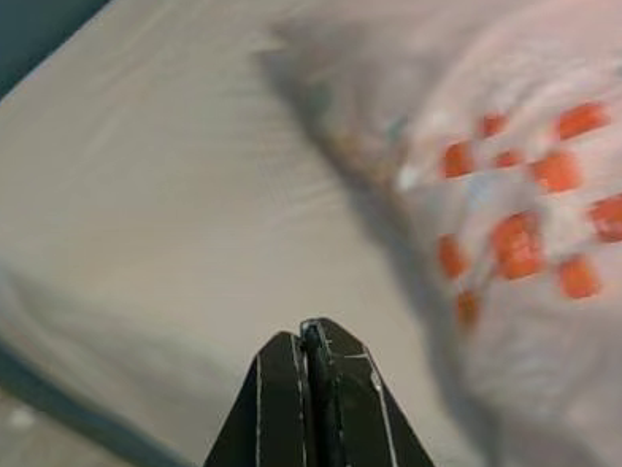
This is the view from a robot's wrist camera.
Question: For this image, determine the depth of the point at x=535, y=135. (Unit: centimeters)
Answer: 40.6 cm

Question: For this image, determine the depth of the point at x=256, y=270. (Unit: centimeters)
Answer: 52.8 cm

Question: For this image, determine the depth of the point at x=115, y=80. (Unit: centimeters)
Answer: 75.7 cm

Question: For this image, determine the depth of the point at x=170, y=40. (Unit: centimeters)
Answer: 79.6 cm

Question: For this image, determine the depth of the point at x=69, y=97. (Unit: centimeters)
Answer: 74.0 cm

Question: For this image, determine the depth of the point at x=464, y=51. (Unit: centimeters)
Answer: 45.6 cm

